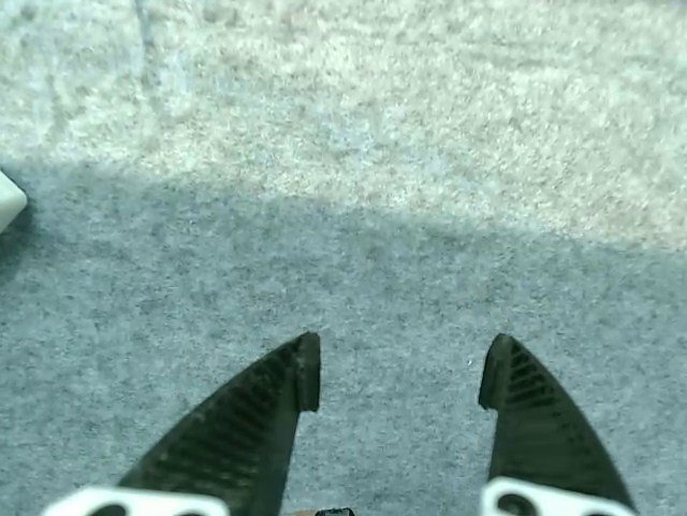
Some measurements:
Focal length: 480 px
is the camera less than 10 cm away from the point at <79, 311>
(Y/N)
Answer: N
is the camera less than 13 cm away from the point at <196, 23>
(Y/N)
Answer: N
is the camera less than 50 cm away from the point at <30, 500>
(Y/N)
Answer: Y
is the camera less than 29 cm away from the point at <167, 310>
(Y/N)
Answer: Y
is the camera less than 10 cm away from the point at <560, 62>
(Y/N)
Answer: N
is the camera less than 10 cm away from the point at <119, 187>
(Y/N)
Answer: N
